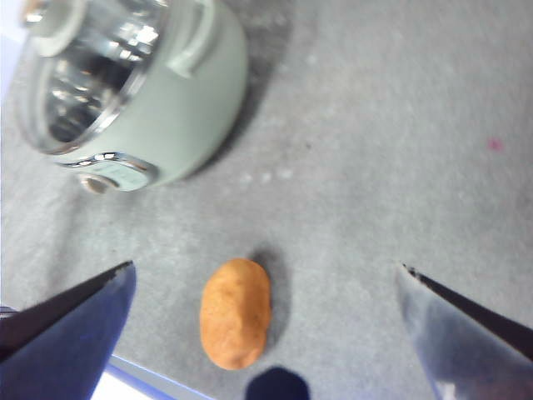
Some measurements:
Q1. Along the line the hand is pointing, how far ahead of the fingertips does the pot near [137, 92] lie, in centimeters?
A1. ~22.3 centimeters

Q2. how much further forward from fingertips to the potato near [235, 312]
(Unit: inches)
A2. ~5.6 inches

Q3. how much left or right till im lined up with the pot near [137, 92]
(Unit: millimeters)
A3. left by 117 millimeters

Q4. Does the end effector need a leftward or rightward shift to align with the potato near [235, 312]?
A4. left

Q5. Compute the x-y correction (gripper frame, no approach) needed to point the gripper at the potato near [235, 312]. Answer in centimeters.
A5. left by 3.1 centimeters; down by 13.0 centimeters

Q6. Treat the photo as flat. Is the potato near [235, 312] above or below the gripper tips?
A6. below

